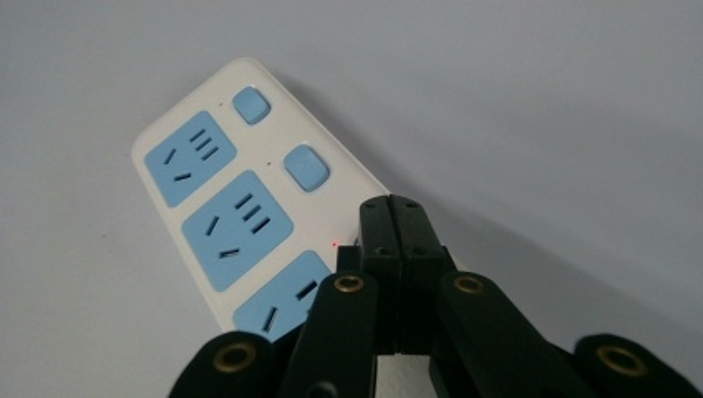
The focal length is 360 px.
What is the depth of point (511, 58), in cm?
15.9
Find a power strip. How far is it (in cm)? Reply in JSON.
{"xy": [259, 186], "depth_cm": 13.1}
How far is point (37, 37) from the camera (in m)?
0.276
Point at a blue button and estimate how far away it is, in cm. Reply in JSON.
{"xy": [305, 166], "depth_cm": 12.9}
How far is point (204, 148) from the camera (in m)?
0.146
